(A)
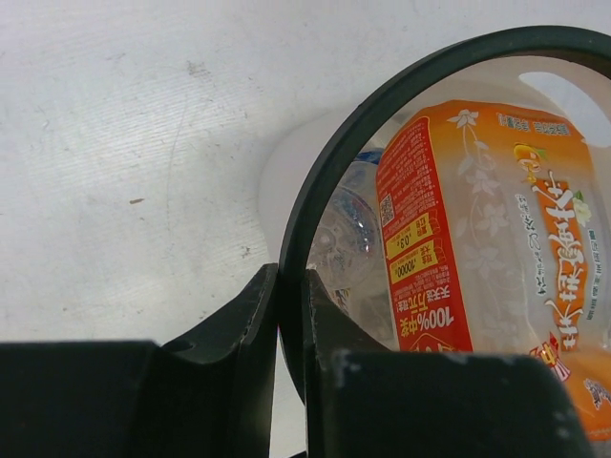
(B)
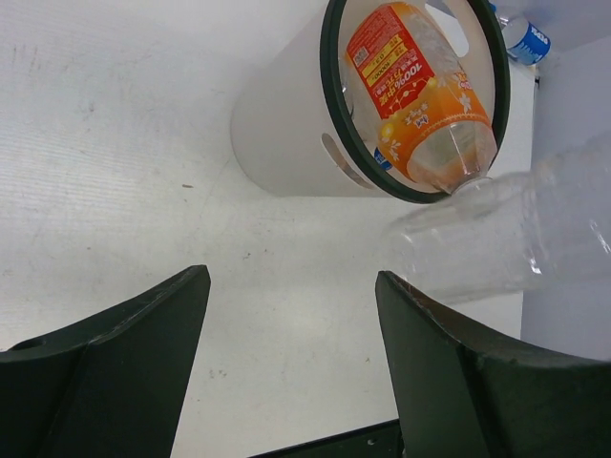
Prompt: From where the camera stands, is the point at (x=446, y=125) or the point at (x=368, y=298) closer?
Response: point at (x=446, y=125)

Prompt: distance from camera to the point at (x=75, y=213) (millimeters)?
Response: 386

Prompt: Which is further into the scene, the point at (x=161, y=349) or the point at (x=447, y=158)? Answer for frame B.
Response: point at (x=447, y=158)

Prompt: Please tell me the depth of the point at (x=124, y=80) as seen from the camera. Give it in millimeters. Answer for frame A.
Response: 318

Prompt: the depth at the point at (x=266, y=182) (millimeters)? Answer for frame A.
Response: 366

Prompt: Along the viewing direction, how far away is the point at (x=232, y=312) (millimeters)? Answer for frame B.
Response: 473

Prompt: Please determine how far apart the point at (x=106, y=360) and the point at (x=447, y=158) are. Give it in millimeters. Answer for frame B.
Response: 247

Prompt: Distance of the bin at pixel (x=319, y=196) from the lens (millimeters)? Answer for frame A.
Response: 134

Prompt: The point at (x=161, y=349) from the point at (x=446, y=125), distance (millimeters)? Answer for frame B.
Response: 226

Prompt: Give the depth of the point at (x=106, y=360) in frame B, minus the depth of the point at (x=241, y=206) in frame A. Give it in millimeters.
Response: -292

